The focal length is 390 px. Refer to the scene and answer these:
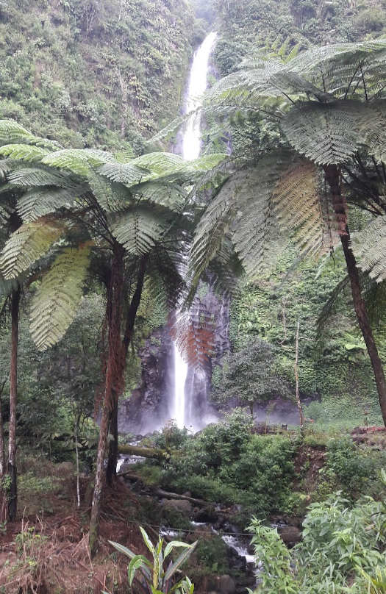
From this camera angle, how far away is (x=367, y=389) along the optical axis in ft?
38.9

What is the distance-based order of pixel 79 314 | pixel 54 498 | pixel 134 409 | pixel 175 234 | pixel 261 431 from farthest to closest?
1. pixel 134 409
2. pixel 261 431
3. pixel 79 314
4. pixel 54 498
5. pixel 175 234

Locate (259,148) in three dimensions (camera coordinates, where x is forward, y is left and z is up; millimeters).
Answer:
(2812, -478, 1065)

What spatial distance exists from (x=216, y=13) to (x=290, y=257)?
1994 cm

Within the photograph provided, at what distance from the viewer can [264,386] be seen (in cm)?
870

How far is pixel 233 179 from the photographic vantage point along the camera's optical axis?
2.59 meters

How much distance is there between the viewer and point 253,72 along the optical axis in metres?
2.26

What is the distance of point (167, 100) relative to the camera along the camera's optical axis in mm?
20422

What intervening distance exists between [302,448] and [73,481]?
4.56 metres

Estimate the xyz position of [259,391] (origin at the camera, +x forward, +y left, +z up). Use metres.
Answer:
(8.62, -1.45, -2.07)

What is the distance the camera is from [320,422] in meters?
11.1

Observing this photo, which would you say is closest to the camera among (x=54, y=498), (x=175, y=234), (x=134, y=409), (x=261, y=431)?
(x=175, y=234)

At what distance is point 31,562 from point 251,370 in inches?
262

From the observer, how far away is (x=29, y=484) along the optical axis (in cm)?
480

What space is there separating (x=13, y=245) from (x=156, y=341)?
10808mm

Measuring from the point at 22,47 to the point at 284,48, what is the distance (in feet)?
56.4

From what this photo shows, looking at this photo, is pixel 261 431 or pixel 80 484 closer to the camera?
pixel 80 484

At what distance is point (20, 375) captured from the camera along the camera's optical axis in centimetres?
534

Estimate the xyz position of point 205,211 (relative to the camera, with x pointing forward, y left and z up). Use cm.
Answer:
(275, -9, 60)

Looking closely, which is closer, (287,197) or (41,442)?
(287,197)

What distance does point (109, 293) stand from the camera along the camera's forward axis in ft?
11.5

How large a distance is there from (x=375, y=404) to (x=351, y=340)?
2100 millimetres

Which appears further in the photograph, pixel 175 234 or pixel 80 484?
pixel 80 484
